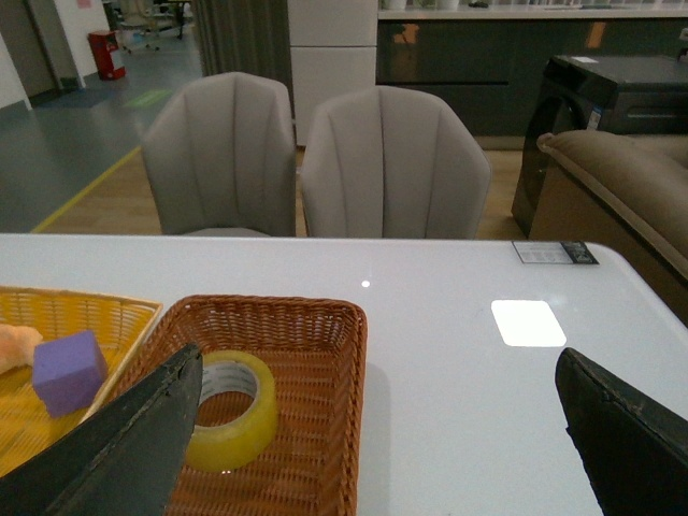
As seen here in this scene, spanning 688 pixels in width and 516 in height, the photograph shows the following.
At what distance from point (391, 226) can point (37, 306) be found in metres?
0.746

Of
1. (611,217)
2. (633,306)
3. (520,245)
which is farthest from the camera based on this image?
(611,217)

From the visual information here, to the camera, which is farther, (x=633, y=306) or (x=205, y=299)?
(x=633, y=306)

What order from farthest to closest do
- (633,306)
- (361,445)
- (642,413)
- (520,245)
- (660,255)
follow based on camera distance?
(660,255)
(520,245)
(633,306)
(361,445)
(642,413)

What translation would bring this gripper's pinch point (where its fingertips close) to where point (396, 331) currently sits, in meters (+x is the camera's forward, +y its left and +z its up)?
(0.498, -0.064, -0.073)

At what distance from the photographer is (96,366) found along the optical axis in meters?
0.463

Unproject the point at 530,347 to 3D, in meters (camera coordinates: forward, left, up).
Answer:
(0.586, -0.256, -0.116)

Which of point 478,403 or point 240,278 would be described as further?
point 240,278

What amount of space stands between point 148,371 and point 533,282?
0.595 m

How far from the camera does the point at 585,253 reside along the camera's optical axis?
2.592 feet

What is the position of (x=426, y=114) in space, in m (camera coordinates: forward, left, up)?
(0.987, -0.189, 0.344)

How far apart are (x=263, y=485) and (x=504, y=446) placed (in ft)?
0.833

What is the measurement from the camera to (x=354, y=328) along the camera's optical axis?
0.499 metres

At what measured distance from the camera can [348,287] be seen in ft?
2.284

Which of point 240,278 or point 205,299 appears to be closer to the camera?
point 205,299

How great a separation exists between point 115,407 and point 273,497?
37.1cm

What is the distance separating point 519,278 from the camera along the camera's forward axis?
2.382 feet

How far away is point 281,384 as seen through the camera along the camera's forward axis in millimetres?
501

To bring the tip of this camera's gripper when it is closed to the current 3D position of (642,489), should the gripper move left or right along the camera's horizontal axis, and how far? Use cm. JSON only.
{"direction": "right", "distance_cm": 4.4}

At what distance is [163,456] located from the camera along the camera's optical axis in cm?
8.2

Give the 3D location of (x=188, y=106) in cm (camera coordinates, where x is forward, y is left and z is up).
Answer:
(109.1, 39.9, 40.1)

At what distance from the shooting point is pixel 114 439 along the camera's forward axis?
6.8 cm

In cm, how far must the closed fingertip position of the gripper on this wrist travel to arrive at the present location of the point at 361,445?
38.7

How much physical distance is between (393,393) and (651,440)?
1.480 ft

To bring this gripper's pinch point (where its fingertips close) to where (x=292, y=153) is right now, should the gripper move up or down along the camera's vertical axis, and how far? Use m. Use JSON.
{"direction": "up", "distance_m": 0.301}

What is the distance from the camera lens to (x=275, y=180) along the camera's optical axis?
111.2 centimetres

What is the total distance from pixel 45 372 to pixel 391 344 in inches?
15.74
